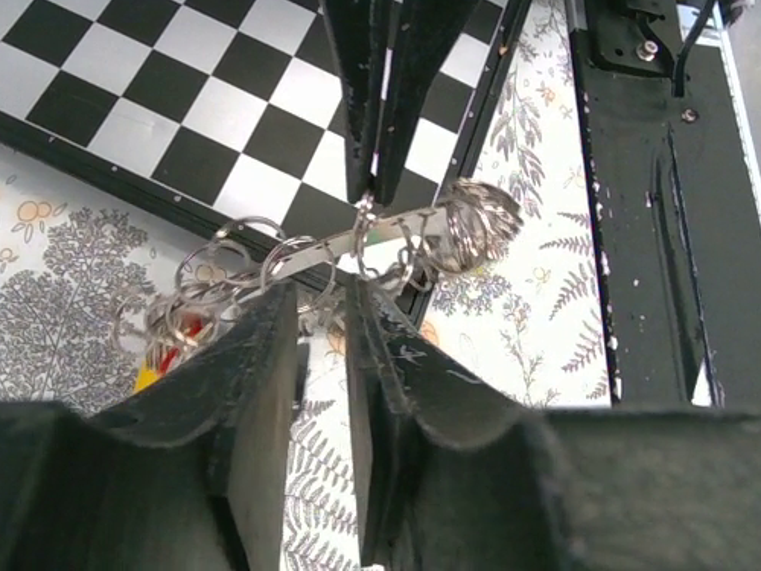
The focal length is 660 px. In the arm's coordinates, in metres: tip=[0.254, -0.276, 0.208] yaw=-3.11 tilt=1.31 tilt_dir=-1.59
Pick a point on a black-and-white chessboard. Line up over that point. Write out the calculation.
Black-and-white chessboard: pixel (111, 37)
Spot straight below the gripper: (250, 412)
Error right in the picture ≈ -0.090 m
Error up in the picture ≈ 0.194 m
Picture right, in the arm's axes = (cos(yaw), sin(yaw)) = (cos(-3.11), sin(-3.11)) = (-1.000, -0.032)
Picture up, in the arm's axes = (-sin(yaw), cos(yaw)) = (0.032, -1.000)
Move = error right * picture right + error up * picture up = -0.090 * (-1.000, -0.032) + 0.194 * (0.032, -1.000) = (0.096, -0.191) m
New position = tip + move = (0.254, -0.276) + (0.096, -0.191) = (0.350, -0.467) m
Length of the move = sqrt(0.096^2 + (-0.191)^2) = 0.214 m
Already lined up (within 0.02 m)? 0.214 >= 0.02, so no
